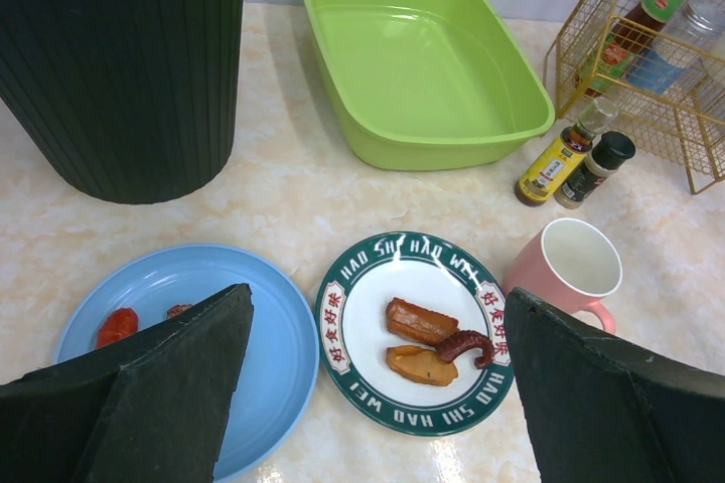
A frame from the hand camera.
If the camera wanted to lean toward the blue plate at (180, 274), which way would it lean, left or right? Left.
Which side should I shove the blue plate at (180, 274) from, left or right, so it slides out of the frame across the closer side edge? Right.
